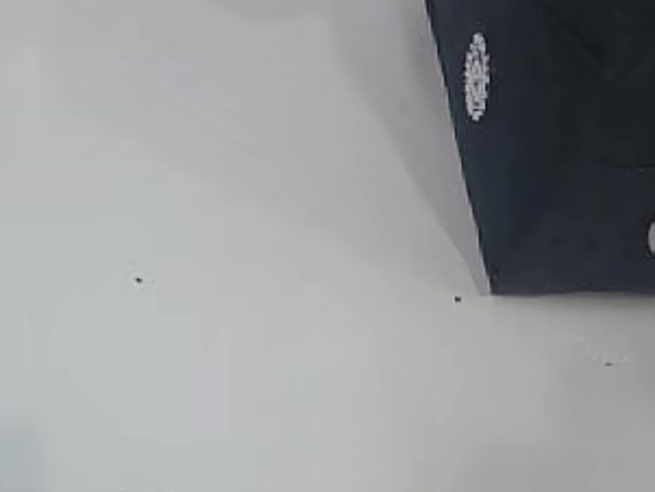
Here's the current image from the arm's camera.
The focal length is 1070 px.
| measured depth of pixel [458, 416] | 422 mm |
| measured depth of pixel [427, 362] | 438 mm |
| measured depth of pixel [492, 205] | 449 mm |
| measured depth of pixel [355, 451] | 410 mm |
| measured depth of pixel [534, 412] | 425 mm |
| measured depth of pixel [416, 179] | 503 mm |
